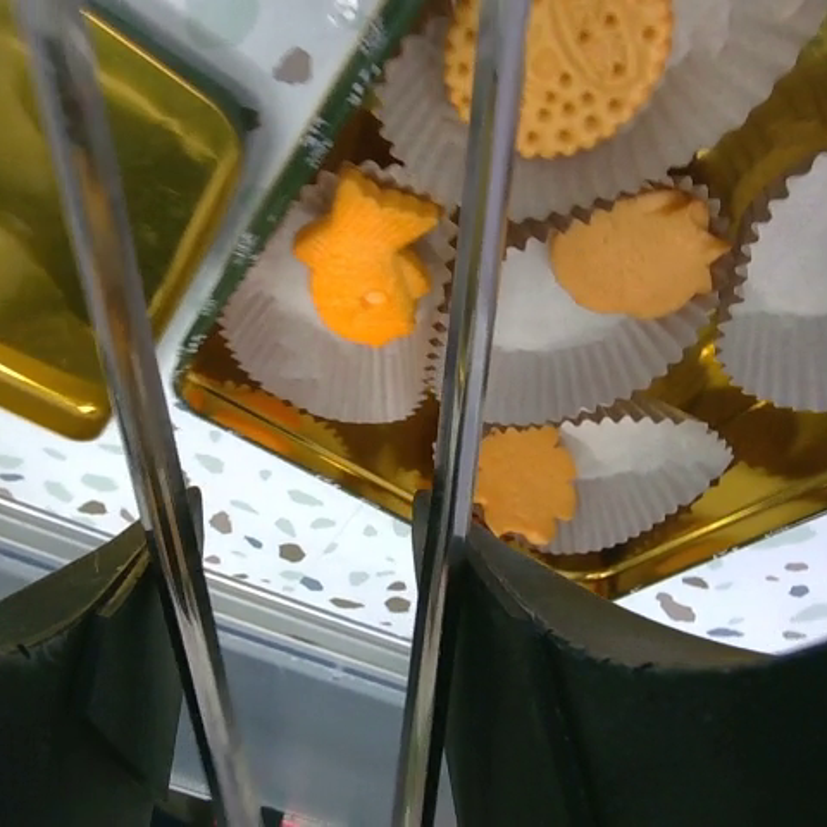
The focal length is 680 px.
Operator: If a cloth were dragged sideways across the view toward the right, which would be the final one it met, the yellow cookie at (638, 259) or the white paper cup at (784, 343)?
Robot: The white paper cup
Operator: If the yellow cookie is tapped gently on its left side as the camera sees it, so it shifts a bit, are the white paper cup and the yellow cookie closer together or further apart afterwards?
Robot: Closer together
